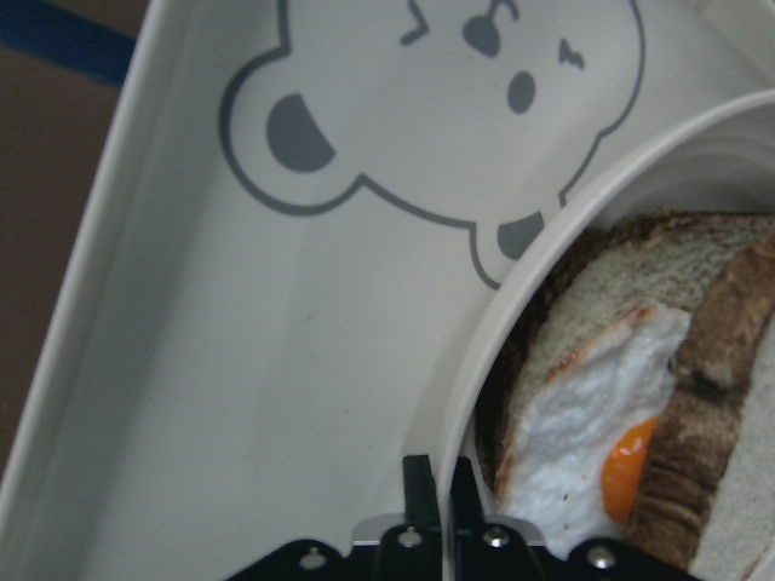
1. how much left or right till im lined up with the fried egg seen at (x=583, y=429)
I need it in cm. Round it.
Right by 5 cm.
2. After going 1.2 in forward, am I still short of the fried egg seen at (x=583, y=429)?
No.
